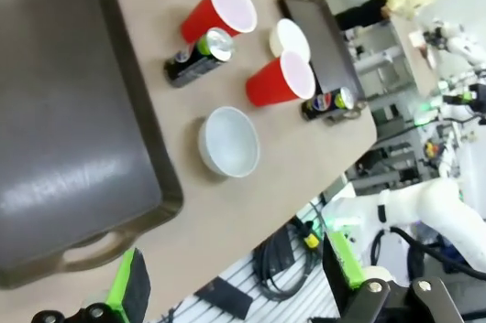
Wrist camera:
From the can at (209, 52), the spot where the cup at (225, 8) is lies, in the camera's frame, 2.3 cm to the right, 8.6 cm up and 6.5 cm forward.
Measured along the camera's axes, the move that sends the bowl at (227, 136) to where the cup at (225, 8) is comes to 0.5 cm to the left, 20.5 cm up and 3.1 cm back.
